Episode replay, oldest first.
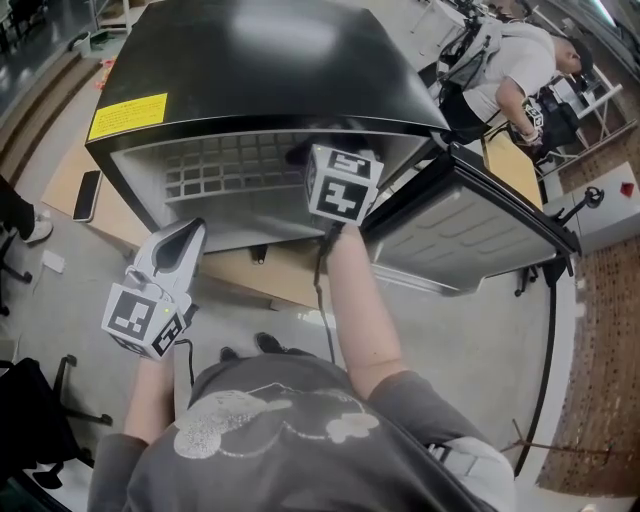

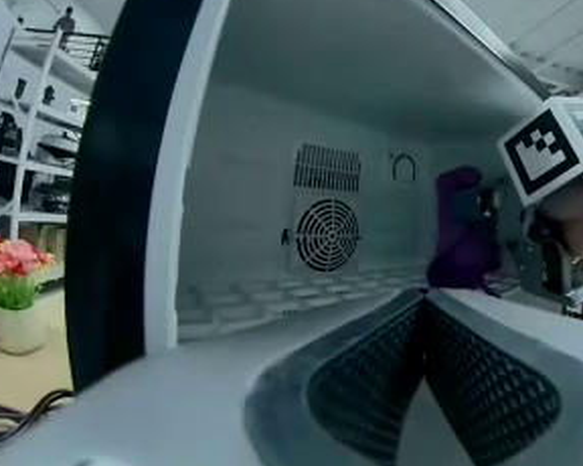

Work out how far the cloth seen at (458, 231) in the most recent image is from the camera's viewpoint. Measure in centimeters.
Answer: 30.7
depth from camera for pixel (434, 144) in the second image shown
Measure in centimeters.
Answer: 39.4
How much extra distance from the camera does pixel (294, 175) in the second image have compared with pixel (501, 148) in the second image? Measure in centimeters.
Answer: 13.3
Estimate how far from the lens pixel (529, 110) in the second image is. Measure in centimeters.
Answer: 22.0
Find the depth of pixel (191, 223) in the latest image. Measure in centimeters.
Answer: 29.7
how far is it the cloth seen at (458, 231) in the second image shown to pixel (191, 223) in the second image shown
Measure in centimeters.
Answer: 26.9
